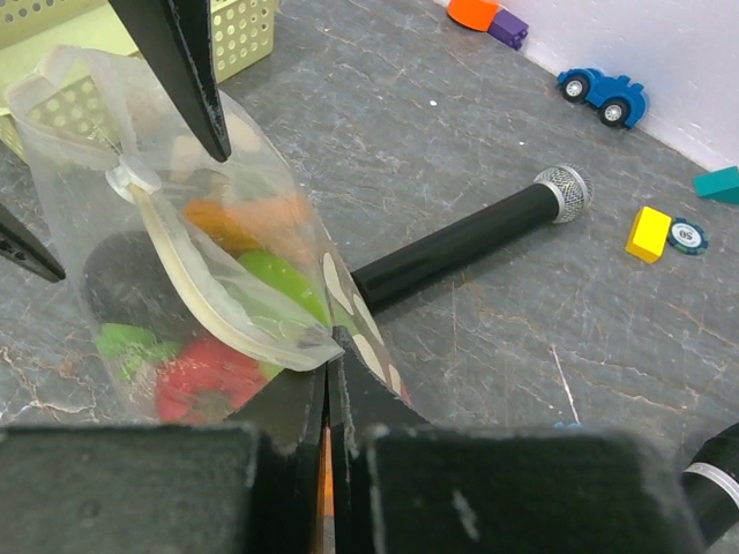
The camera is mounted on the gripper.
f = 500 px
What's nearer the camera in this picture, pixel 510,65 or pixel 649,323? Pixel 649,323.
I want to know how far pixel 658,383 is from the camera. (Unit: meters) 0.390 m from the camera.
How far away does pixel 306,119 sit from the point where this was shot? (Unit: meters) 0.482 m, roughly.
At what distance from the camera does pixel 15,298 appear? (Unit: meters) I'd say 0.343 m.
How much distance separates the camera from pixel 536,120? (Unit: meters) That's 0.528 m.
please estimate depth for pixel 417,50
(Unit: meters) Maybe 0.563 m.
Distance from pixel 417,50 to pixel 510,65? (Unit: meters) Estimated: 0.107 m.
